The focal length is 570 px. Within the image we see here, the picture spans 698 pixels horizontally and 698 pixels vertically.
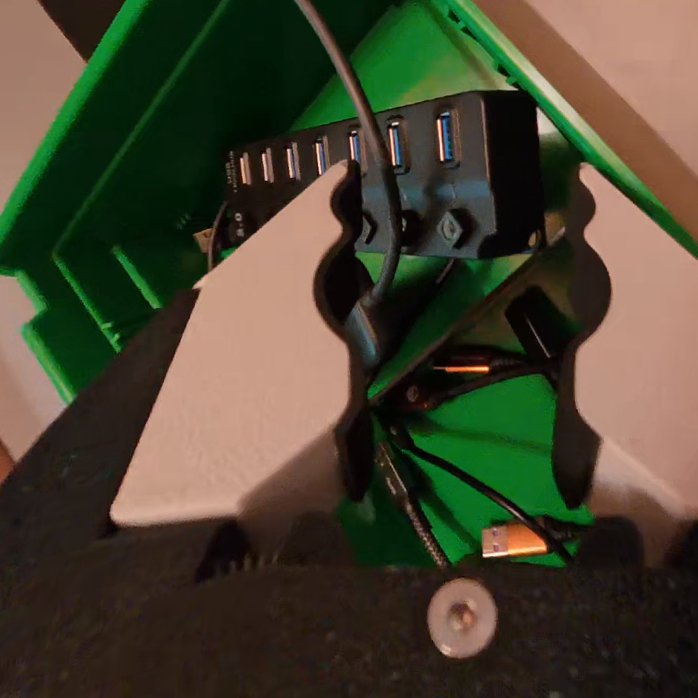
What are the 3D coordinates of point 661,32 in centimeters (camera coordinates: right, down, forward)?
(11.8, -12.0, 17.9)

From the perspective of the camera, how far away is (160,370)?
0.088m

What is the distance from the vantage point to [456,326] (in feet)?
0.762

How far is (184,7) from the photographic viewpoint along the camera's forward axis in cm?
18.8

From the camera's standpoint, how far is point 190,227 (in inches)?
12.31

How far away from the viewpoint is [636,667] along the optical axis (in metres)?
0.050

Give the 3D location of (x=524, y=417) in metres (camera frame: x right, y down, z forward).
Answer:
(0.082, 0.029, 0.261)

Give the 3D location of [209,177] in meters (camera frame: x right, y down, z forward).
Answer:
(-0.066, -0.087, 0.285)

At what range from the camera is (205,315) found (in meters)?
0.095

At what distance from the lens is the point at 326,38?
0.466 feet

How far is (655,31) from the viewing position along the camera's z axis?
0.180m

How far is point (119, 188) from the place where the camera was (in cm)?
25.9
